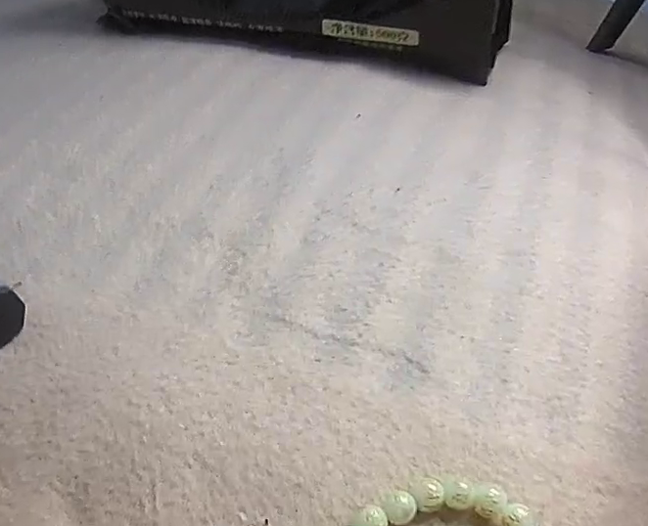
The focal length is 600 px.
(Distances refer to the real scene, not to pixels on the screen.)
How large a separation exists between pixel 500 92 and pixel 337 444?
20.1 centimetres

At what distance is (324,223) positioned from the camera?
202 millimetres

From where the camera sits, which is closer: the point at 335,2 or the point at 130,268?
the point at 130,268

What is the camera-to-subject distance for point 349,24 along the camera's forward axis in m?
0.28

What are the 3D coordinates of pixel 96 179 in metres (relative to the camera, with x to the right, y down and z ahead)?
(-0.087, -0.036, 0.225)

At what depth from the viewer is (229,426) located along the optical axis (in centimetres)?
14.7

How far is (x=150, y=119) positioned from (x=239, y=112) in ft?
0.13

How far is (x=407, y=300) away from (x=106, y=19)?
0.961 feet

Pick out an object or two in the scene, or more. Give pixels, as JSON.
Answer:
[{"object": "pale yellow-green bead bracelet", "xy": [456, 502]}]

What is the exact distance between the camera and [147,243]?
19.7 cm

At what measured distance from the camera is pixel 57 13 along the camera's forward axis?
374 millimetres

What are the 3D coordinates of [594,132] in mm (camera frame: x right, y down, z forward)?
(124, -66, 256)

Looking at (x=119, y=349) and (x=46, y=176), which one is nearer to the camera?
(x=119, y=349)

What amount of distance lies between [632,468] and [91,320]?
161 mm

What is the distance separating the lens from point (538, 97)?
275 millimetres

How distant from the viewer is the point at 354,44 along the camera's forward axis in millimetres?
288

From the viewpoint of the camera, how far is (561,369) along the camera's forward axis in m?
0.16

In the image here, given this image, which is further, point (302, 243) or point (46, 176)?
point (46, 176)
